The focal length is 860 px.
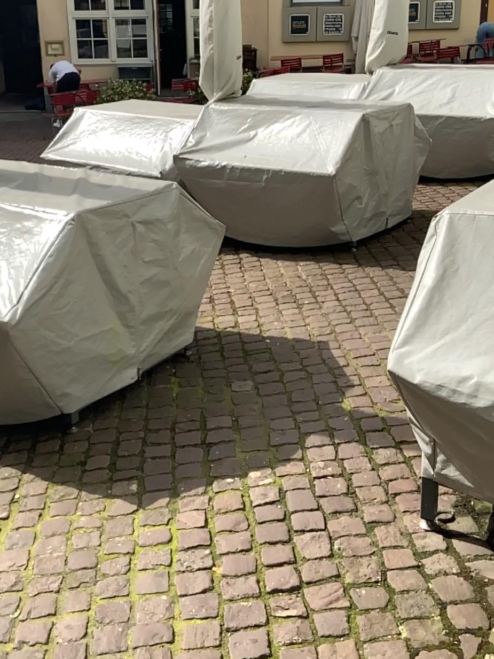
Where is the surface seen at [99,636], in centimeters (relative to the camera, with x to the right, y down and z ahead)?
(-38, 78, 226)

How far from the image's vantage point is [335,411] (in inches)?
132

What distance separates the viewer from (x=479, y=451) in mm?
2188

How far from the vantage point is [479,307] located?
2.17 meters

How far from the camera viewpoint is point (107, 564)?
255cm

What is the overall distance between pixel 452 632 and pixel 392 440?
991mm

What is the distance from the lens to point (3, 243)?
10.8ft

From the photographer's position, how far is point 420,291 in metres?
2.21

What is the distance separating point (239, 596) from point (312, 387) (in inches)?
53.0

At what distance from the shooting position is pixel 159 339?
3775 millimetres

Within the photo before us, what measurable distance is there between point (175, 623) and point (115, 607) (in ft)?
0.62

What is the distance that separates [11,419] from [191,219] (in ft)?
3.81

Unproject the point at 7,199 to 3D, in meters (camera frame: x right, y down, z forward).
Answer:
(-0.97, -0.52, 3.41)

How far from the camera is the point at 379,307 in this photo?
4.44 m

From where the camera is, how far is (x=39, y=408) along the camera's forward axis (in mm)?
3324

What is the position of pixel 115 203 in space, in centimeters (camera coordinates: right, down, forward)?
(-53, -50, 340)

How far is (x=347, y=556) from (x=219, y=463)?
71 centimetres
